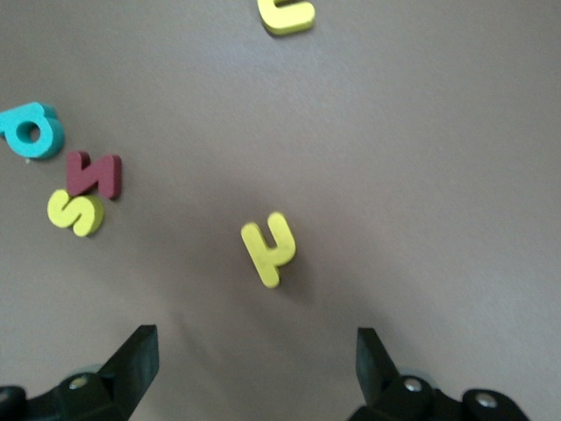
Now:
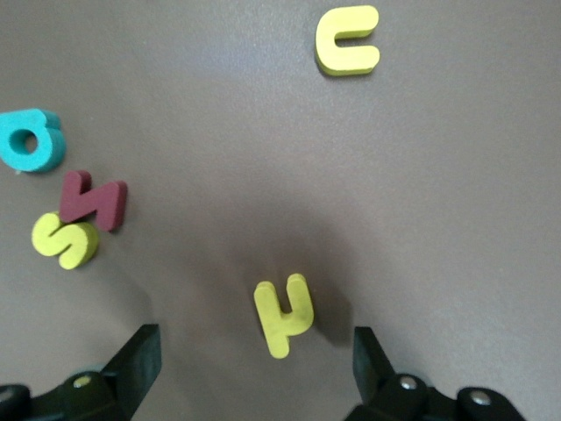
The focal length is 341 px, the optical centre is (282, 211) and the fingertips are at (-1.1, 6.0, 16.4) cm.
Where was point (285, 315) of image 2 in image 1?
[271, 248]
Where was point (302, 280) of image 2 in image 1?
[282, 216]
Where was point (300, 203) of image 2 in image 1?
[270, 150]
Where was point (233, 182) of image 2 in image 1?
[210, 141]
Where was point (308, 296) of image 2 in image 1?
[288, 229]
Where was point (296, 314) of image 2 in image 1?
[280, 246]
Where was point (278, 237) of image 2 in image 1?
[255, 183]
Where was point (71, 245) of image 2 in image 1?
[81, 214]
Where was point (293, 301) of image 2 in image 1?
[275, 234]
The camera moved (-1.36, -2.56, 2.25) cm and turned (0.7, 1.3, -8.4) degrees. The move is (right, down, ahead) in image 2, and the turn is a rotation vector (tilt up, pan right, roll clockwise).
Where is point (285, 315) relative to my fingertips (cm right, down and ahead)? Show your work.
Same point in image 1: (271, 248)
Lens distortion: small
Without the rotation = (271, 248) rotated by (-0.7, -1.3, 8.4) degrees = (258, 250)
Parallax in y = 250 - 315 = -65 px
Pixels from centre = 250 - 211 = 39 px
Depth = (focal length * move down - pixels from centre * move ahead) / parallax = (341 * (-2.56) - 39 * 2.25) / (-65) = (-872.96 - 87.75) / (-65) = -960.71 / (-65) = 14.8 cm
Right of the camera = (x - centre x) * depth / focal length = (285 - 282) * 14.8 / 341 = 0.1 cm
Down from the camera = (y - centre y) * depth / focal length = (315 - 211) * 14.8 / 341 = 4.5 cm
Offset = (right, down, depth) - fingertips = (0.1, 4.5, 14.8) - (-1.1, 6.0, 16.4) = (1.2, -1.5, -1.6) cm
Is that point where the fingertips would close? maybe
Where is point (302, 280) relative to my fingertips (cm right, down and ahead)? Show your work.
Same point in image 1: (282, 216)
Lens distortion: small
Without the rotation = (282, 216) rotated by (-0.7, -1.3, 8.4) degrees = (273, 220)
Parallax in y = 220 - 280 = -60 px
Pixels from centre = 220 - 211 = 9 px
Depth = (focal length * move down - pixels from centre * move ahead) / parallax = (341 * (-2.56) - 9 * 2.25) / (-60) = (-872.96 - 20.25) / (-60) = -893.21 / (-60) = 14.9 cm
Right of the camera = (x - centre x) * depth / focal length = (302 - 282) * 14.9 / 341 = 0.9 cm
Down from the camera = (y - centre y) * depth / focal length = (280 - 211) * 14.9 / 341 = 3.0 cm
Offset = (right, down, depth) - fingertips = (0.9, 3.0, 14.9) - (-1.1, 6.0, 16.4) = (2.0, -3.0, -1.5) cm
Is that point where the fingertips would close? no
